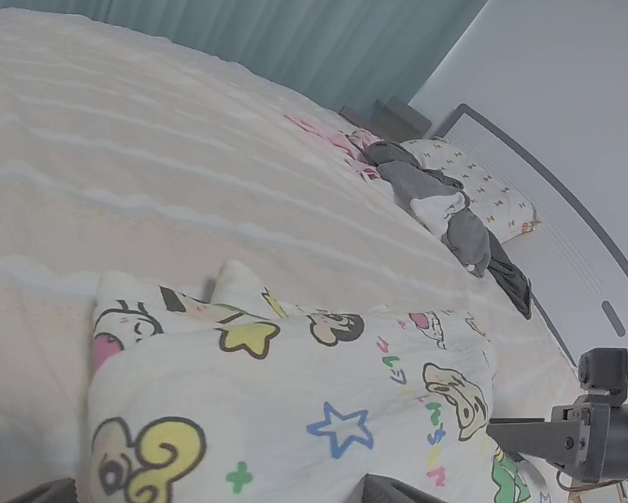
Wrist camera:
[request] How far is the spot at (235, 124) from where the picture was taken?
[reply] 42.5 cm
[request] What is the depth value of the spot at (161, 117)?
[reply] 31.2 cm
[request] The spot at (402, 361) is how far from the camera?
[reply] 15.3 cm
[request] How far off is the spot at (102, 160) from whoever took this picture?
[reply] 19.2 cm
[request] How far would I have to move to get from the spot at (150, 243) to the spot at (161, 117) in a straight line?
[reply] 22.3 cm
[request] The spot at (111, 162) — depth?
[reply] 19.6 cm
